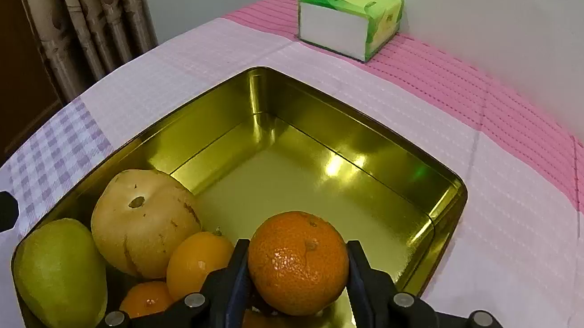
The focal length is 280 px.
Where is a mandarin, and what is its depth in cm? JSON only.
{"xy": [298, 260], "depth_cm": 9.2}
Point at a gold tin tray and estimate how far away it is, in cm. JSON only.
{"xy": [263, 145], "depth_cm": 21.1}
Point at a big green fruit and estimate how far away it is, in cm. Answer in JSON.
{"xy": [74, 291], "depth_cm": 9.2}
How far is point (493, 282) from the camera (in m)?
0.14
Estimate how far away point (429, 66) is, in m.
0.30
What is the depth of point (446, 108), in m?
0.25
